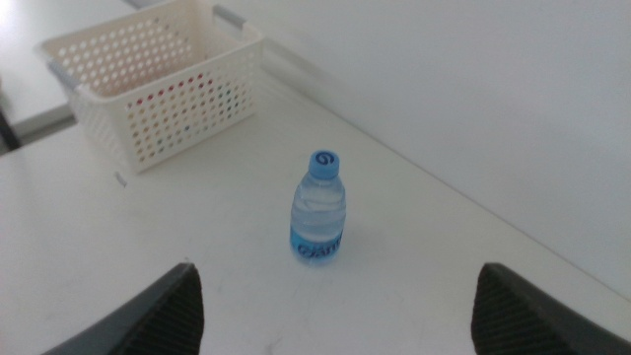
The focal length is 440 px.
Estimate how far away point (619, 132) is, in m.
0.467
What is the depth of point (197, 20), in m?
0.744
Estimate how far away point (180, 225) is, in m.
0.571
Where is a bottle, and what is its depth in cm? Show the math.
Location: (318, 207)
Opposite edges: (293, 203), (345, 212)
Apparent size = sqrt((345 - 293)^2 + (212 - 203)^2) = 53 px
True size ≈ 5.8 cm
Depth = focal length * true size / apparent size = 440 * 5.8 / 53 = 48.2 cm
